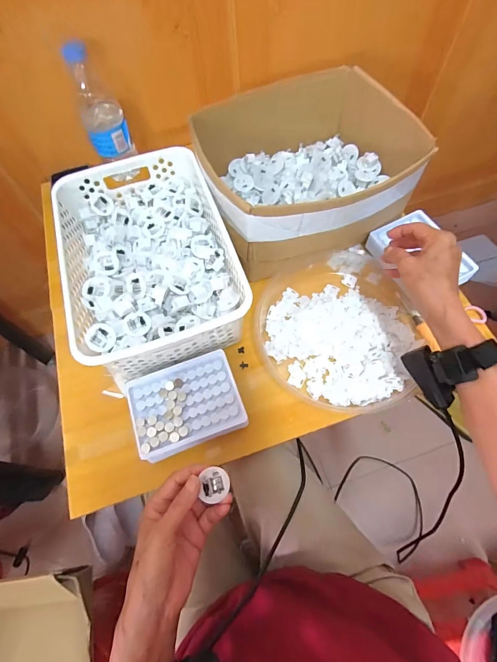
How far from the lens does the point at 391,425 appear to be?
91.2 cm

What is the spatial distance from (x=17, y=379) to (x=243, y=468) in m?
0.894

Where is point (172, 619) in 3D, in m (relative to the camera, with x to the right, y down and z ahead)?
(-0.065, 0.247, 0.291)

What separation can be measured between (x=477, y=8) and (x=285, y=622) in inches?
39.43

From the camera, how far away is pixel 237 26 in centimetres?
54.5

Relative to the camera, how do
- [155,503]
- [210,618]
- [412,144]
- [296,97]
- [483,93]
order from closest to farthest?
1. [155,503]
2. [210,618]
3. [412,144]
4. [296,97]
5. [483,93]

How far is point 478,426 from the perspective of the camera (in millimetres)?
323

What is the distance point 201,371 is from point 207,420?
62mm

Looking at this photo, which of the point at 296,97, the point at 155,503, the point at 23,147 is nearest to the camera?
the point at 155,503

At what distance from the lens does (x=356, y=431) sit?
34.77 inches

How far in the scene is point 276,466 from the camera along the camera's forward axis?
444mm

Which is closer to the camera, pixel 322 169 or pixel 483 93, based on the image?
pixel 322 169

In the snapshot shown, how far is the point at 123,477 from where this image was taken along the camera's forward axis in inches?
16.55

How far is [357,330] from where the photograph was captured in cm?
46.9

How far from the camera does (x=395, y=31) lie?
629mm

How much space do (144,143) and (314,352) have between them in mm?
540

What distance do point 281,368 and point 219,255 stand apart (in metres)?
0.174

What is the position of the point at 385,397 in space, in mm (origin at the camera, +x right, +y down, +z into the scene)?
(173, 84, 427)

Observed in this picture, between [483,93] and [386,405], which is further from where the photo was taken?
[483,93]

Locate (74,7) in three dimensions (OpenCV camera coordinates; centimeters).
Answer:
(-24.4, -45.3, 47.5)

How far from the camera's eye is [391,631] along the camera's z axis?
32.5 centimetres

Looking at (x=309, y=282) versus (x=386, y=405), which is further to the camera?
(x=309, y=282)

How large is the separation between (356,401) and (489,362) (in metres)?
0.156
